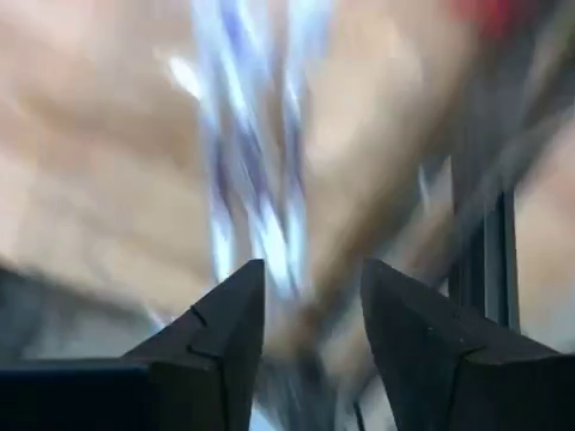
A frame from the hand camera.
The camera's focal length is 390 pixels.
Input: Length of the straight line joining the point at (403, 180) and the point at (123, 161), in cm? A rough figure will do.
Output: 17
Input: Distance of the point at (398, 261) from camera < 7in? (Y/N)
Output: N
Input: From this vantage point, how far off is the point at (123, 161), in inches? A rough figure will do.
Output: 9
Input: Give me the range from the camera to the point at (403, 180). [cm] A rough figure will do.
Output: 26
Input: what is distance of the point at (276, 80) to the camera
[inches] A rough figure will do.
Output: 8
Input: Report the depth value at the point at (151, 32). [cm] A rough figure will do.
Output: 20
